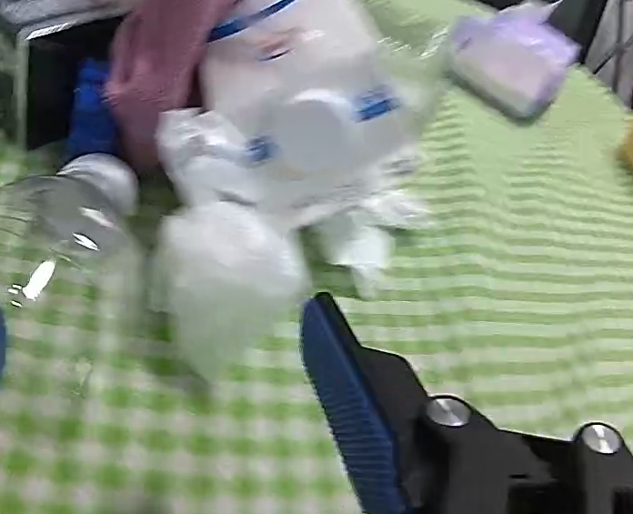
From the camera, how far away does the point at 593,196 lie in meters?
0.405

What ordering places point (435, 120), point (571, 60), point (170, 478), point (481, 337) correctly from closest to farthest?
point (170, 478) → point (481, 337) → point (435, 120) → point (571, 60)

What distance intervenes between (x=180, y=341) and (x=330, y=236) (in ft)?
0.286

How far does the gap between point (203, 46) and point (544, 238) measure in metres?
0.234

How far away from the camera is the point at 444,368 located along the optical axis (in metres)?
0.227

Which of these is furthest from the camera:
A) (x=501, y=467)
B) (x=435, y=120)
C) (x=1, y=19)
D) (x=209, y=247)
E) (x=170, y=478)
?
(x=435, y=120)

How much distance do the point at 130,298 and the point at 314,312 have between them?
0.341 feet

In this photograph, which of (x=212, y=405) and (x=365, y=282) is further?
(x=365, y=282)

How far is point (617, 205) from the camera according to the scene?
41.0 cm

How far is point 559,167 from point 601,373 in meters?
0.214

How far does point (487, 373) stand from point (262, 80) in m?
0.152

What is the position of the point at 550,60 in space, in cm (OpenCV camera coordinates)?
(21.0, -15.3, 43.4)

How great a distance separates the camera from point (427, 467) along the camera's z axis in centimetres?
8.2

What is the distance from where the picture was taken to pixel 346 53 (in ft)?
0.648

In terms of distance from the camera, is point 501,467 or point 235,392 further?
point 235,392

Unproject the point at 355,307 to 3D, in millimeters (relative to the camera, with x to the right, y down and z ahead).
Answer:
(17, 21, 235)

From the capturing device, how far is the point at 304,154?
0.194 m

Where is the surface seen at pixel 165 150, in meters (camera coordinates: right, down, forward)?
(-0.052, -0.037, 0.187)

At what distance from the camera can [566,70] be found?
45.8 centimetres

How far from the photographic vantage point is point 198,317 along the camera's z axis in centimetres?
16.9

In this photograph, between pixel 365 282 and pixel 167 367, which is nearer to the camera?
pixel 167 367

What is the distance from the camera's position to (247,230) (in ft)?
0.611

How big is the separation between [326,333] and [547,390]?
168mm
